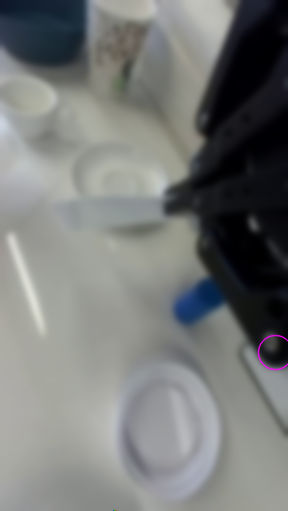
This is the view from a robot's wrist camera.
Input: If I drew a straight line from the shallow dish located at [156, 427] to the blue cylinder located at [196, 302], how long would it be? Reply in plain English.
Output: A string stretched from the shallow dish located at [156, 427] to the blue cylinder located at [196, 302] would measure 11.2 centimetres.
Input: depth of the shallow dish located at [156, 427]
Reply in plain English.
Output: The shallow dish located at [156, 427] lies at roughly 25.1 centimetres from the camera.
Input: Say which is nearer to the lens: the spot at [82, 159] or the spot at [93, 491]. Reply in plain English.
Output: In this photo, of the spot at [82, 159] and the spot at [93, 491], the one closer to the camera is the spot at [93, 491].
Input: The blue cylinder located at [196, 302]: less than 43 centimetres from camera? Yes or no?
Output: Yes
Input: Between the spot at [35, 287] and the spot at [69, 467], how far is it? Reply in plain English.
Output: In the real scene, the spot at [69, 467] and the spot at [35, 287] are separated by 14.9 centimetres, point to point.
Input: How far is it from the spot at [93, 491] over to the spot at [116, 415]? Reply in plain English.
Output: The vector from the spot at [93, 491] to the spot at [116, 415] has a length of 5.3 centimetres.
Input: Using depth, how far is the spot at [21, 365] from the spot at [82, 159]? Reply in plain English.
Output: The segment joining the spot at [21, 365] and the spot at [82, 159] has a length of 22.9 centimetres.
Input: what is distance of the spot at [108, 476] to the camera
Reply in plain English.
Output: The range from the camera to the spot at [108, 476] is 23.0 centimetres.
